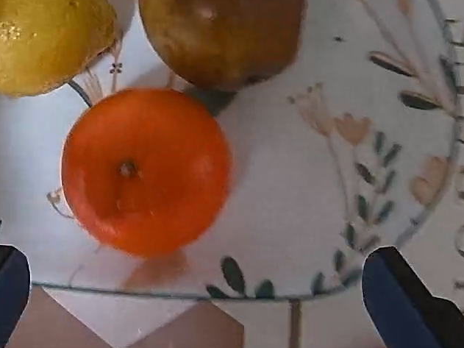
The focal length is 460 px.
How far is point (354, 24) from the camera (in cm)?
18.4
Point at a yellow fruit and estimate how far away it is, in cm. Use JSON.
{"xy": [31, 20], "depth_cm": 15.7}
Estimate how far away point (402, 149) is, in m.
0.170
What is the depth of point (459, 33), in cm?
18.5
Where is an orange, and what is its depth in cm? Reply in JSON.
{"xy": [145, 160], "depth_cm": 14.8}
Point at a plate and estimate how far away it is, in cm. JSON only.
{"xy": [342, 146], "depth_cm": 18.3}
